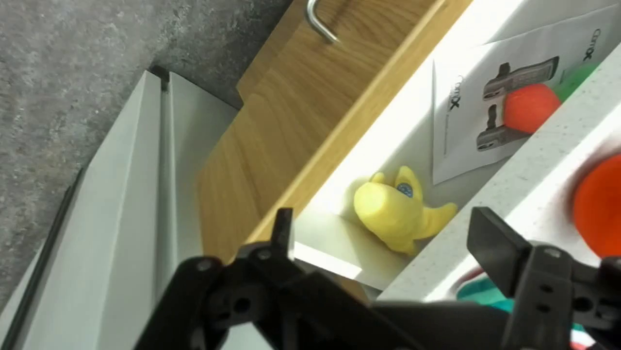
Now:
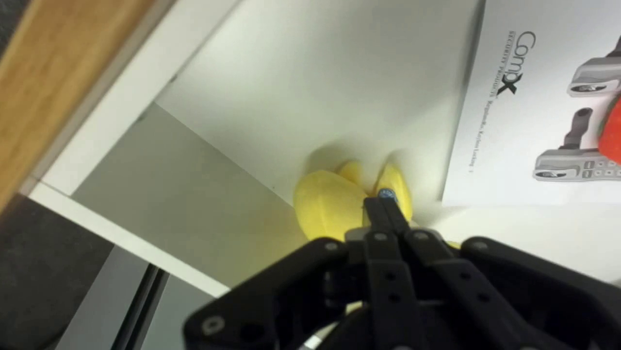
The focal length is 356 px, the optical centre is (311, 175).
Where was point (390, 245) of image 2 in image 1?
on the gripper
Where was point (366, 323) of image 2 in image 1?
on the gripper
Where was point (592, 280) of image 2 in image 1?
on the gripper
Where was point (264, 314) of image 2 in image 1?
on the gripper
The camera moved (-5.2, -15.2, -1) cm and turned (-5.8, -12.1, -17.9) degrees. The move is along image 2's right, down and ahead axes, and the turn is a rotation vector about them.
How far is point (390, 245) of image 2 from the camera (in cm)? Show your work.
Match in image 1: it moves with the camera, so can't triangulate
Depth ≈ 12.1 cm
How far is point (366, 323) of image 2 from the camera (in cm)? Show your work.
Match in image 1: it moves with the camera, so can't triangulate
Depth ≈ 8.8 cm
